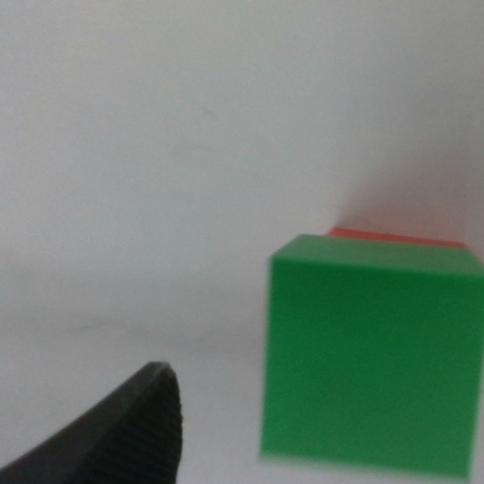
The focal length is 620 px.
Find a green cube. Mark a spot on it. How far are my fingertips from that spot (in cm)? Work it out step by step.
Where the fingertips would meet: at (355, 408), depth ≈ 11.9 cm
Green cube: at (379, 304), depth ≈ 14.6 cm
Forward = object depth - fingertip depth = 14.6 - 11.9 = 2.7 cm
Right of the fingertips ≈ 0.7 cm
Down from the fingertips ≈ -1.7 cm
Straight-line distance = sqrt(forward^2 + right^2 + down^2) = sqrt(2.7^2 + 0.7^2 + (-1.7)^2) = 3.3 cm
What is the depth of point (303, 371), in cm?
14.8
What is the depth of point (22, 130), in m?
0.248
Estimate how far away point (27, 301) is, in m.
0.258
